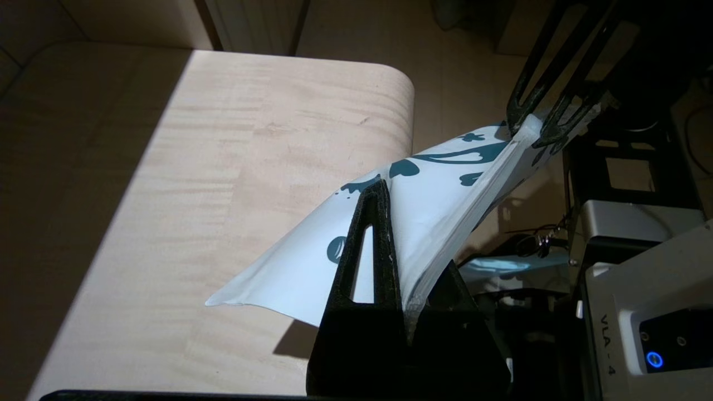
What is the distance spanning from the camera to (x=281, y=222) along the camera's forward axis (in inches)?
10.10

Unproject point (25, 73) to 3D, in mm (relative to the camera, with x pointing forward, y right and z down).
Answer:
(324, -298, -121)

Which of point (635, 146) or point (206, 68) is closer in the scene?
point (206, 68)

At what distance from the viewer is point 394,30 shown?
4.786 feet

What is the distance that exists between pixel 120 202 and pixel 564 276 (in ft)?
2.582

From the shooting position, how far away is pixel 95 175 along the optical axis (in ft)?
0.900

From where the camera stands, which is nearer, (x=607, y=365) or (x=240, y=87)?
(x=240, y=87)

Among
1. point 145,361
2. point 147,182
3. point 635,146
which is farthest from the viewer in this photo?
point 635,146

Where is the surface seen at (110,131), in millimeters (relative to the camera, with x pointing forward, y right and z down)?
(294, -201, -62)

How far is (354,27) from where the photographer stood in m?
1.468

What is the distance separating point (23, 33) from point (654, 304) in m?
0.622

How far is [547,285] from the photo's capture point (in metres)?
0.743

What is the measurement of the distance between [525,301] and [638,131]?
442 mm

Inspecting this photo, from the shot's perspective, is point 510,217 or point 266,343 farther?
point 510,217

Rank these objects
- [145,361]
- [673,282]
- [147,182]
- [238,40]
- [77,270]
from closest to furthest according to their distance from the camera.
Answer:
[145,361] < [77,270] < [147,182] < [673,282] < [238,40]

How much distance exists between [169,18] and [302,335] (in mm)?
292

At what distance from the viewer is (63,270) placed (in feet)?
0.784

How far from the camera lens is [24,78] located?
32.0cm

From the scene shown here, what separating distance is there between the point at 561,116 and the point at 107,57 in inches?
15.07

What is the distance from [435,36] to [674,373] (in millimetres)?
1416

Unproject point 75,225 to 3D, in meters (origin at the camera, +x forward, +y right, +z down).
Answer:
(0.254, -0.199, 0.013)

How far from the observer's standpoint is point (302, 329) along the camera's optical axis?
0.731 feet

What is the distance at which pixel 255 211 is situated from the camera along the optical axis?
260 mm
